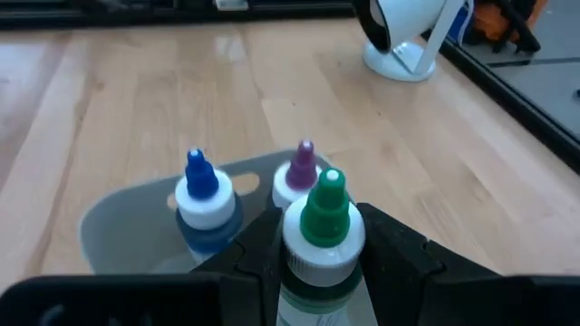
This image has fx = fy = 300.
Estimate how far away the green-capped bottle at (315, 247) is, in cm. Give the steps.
Real span ≈ 2.2 cm
Edges: (286, 246), (361, 249)
Span in pixels = √((361 - 286)² + (249 - 246)²) = 75 px
Distance = focal length · real span / span in pixels = 300 · 2.2 / 75 = 8.8 cm
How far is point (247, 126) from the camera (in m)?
0.318
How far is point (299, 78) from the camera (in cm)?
38.5
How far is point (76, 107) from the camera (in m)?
0.317
